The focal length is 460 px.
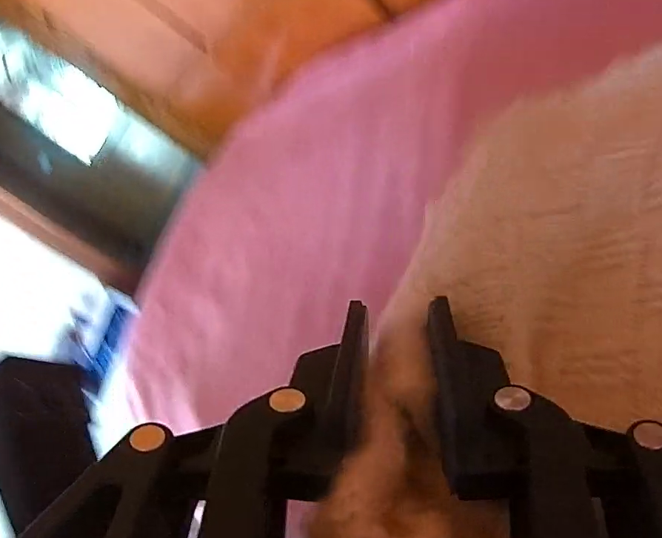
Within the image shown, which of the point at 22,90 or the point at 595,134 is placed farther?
the point at 22,90

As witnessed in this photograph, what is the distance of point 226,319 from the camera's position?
0.475 metres

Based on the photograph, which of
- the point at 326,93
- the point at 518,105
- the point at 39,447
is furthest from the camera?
the point at 326,93

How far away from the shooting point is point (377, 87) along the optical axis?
43.3cm

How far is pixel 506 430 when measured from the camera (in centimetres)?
7.7

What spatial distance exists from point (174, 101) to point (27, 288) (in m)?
1.771

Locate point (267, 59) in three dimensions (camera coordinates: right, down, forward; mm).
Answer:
(-106, -322, 660)

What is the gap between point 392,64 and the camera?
426 mm

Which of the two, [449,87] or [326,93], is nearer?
[449,87]

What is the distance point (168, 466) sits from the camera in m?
0.072

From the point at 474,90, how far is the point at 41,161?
11.282ft

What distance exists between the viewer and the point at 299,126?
1.796 ft

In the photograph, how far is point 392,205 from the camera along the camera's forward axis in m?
0.339

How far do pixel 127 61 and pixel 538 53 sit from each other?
837 millimetres

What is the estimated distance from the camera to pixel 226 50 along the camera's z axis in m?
0.672

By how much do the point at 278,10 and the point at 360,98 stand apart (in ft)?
0.735

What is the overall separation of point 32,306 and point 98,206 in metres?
1.074

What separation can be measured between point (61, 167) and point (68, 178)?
10.9cm

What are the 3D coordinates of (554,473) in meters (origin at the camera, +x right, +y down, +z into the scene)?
(0.034, 0.034, 0.062)

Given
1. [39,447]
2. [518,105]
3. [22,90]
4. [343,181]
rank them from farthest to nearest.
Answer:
[22,90]
[343,181]
[518,105]
[39,447]

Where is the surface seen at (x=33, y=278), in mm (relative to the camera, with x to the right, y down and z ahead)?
(-1570, 103, 2051)

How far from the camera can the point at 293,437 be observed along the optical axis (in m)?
0.084

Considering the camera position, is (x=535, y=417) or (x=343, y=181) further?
(x=343, y=181)
